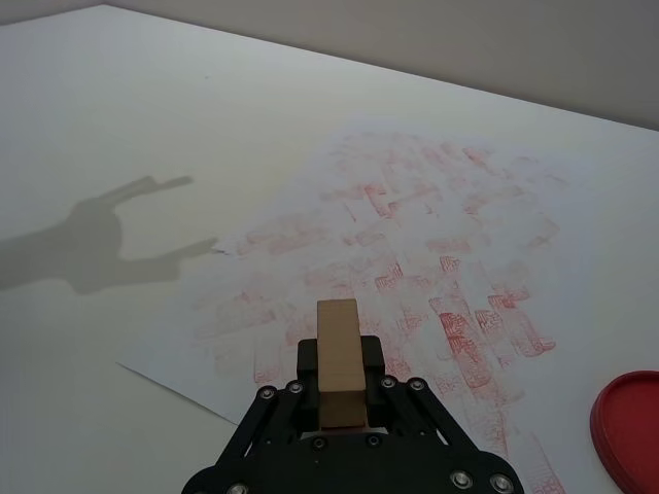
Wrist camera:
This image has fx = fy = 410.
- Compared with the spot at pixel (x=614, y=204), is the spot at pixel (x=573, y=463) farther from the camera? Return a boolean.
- False
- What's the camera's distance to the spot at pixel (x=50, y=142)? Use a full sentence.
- In camera coordinates, the spot at pixel (x=50, y=142) has a depth of 33.3cm.
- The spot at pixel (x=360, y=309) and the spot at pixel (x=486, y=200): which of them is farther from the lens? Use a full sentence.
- Of the two, the spot at pixel (x=360, y=309) and the spot at pixel (x=486, y=200), the farther is the spot at pixel (x=486, y=200).
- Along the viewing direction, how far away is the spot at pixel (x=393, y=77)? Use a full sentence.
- As far as I can tell, the spot at pixel (x=393, y=77) is 42.9cm from the camera.
